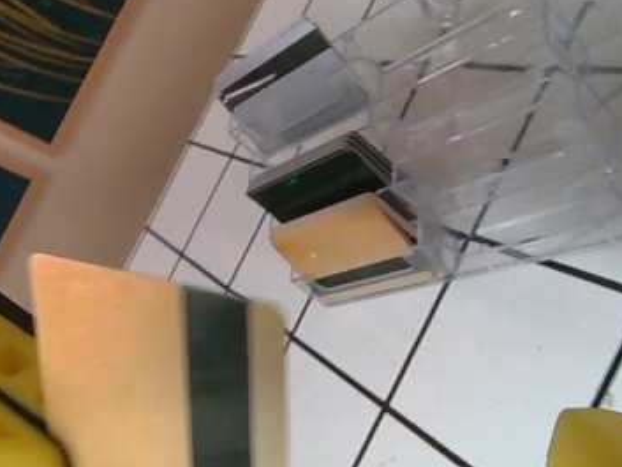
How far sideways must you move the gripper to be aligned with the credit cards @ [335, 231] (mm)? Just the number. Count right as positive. 61
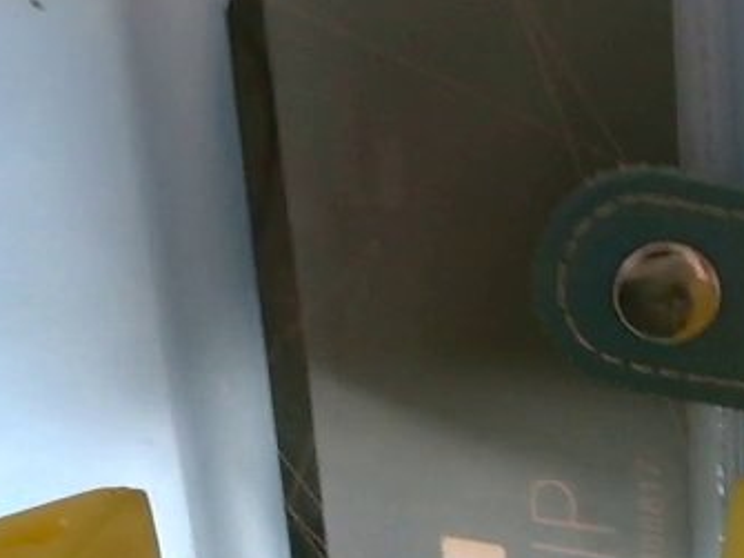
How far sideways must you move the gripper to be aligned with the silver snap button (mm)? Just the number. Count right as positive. 21
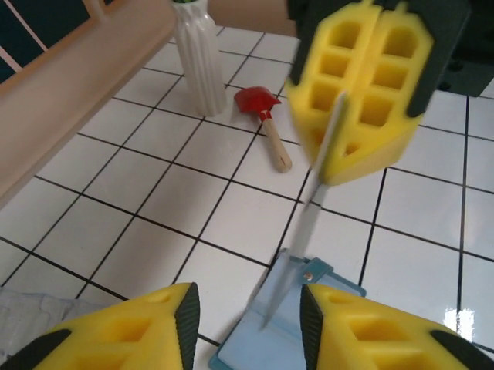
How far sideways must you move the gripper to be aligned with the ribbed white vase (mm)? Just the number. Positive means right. -72
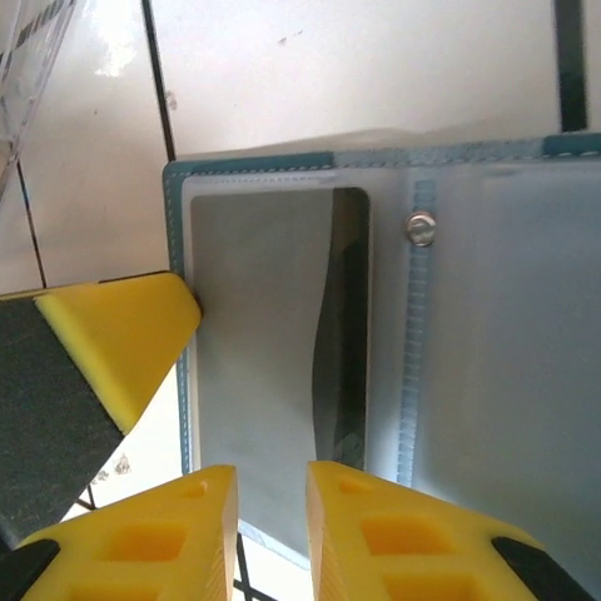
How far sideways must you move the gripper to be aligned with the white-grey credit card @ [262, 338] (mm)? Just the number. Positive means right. -2
